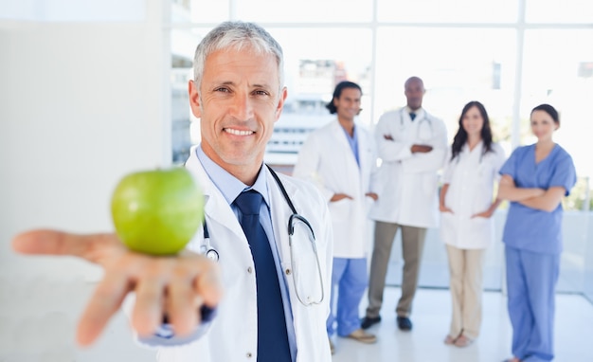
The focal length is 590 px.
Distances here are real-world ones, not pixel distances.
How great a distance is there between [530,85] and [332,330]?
98.3 inches

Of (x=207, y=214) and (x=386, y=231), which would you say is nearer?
(x=207, y=214)

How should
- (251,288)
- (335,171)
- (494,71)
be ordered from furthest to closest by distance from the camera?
1. (494,71)
2. (335,171)
3. (251,288)

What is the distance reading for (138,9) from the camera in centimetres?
483

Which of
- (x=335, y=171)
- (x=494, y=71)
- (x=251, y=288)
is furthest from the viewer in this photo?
(x=494, y=71)

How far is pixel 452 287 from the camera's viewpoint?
11.7 feet

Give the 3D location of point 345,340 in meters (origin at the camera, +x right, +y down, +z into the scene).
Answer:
(0.30, 0.98, 3.62)

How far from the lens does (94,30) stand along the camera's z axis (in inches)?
186

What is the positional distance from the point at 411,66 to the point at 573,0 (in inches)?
51.2

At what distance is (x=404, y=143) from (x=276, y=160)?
52.0 inches

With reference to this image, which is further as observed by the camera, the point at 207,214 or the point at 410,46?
the point at 410,46

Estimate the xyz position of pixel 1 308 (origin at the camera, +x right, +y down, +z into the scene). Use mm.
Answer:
(-2064, 891, 4129)

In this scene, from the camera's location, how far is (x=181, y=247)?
0.51 meters

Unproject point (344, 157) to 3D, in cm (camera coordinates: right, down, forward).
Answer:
(28, -14, 346)

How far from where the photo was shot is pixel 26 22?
473cm

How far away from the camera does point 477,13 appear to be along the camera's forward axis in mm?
4539

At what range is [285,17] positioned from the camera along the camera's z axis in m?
4.71

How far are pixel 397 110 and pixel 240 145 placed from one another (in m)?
2.92

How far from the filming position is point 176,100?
496 cm

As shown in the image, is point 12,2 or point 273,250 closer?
point 273,250

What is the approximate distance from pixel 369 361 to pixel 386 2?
2727 mm

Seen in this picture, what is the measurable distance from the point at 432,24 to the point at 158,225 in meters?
4.40

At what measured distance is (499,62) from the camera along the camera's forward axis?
456 cm
